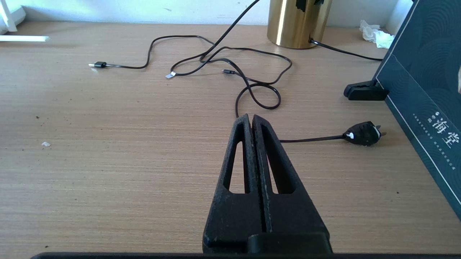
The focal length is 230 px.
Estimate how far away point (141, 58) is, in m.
0.462
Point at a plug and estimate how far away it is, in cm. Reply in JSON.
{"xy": [364, 134], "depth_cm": 31.2}
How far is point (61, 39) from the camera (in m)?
0.518
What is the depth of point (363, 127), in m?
0.317
